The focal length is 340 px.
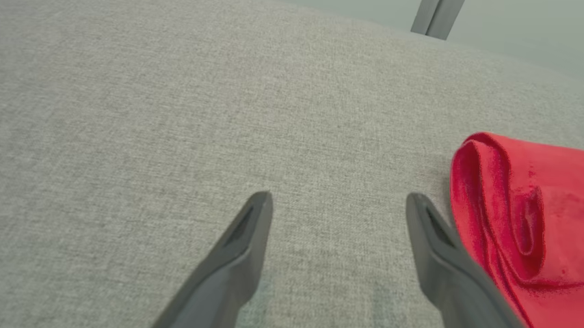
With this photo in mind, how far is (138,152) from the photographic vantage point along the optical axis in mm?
163

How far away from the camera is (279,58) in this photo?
0.793 ft

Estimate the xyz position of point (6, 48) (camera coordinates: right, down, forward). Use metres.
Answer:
(-0.169, -0.069, 0.213)

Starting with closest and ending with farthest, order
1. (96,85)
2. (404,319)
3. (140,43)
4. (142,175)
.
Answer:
(404,319)
(142,175)
(96,85)
(140,43)

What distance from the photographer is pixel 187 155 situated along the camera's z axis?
0.542 ft

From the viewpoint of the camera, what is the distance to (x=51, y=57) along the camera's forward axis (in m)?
0.209

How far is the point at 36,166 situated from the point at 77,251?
0.050 m

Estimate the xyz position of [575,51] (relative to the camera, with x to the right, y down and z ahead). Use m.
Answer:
(0.560, -0.226, 0.600)

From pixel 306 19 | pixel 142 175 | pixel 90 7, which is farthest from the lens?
pixel 306 19

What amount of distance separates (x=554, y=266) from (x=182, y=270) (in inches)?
5.88

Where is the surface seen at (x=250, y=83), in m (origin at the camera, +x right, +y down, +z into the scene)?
(-0.024, -0.050, 0.213)

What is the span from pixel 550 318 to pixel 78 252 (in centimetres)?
19.0

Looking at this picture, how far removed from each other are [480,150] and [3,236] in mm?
205

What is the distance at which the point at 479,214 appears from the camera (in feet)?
0.499

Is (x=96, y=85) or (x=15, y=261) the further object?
(x=96, y=85)

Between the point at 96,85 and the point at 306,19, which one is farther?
the point at 306,19

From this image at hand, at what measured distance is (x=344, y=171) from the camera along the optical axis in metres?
0.171

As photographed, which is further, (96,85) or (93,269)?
(96,85)

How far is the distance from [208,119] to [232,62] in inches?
2.40

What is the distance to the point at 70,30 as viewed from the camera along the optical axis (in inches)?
9.25

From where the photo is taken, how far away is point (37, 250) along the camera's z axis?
0.126m

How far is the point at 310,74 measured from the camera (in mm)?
231

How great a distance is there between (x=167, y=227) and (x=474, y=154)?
5.89 inches
